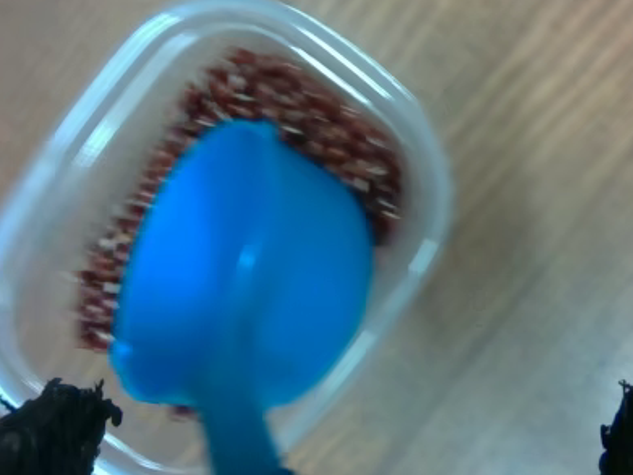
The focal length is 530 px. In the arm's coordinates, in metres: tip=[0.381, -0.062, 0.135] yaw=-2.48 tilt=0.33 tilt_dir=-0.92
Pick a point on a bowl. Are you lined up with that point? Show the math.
Bowl: pixel (15, 316)
Going straight down, the gripper lands at: (361, 308)
Error right in the picture: about -0.116 m
Error up in the picture: about -0.005 m
Picture right, in the arm's axes = (cos(yaw), sin(yaw)) = (cos(-2.48), sin(-2.48)) = (-0.789, -0.614)
Picture up, in the arm's axes = (-sin(yaw), cos(yaw)) = (0.614, -0.789)
Move = error right * picture right + error up * picture up = -0.116 * (-0.789, -0.614) + (-0.005) * (0.614, -0.789) = (0.088, 0.075) m
New position = tip + move = (0.381, -0.062) + (0.088, 0.075) = (0.469, 0.013) m
Length of the move = sqrt(0.088^2 + 0.075^2) = 0.116 m
Lined up (within 0.02 m)? 0.116 >= 0.02, so no
